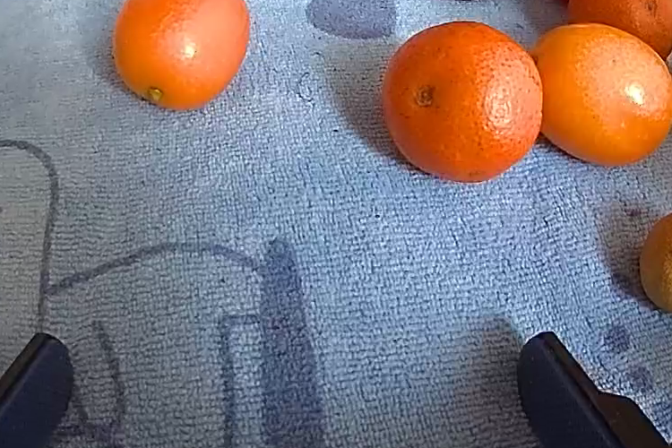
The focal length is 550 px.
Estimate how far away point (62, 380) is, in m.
0.101
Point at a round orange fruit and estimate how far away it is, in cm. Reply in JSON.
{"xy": [462, 99], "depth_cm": 11.4}
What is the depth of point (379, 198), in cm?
13.4
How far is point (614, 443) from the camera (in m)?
0.067
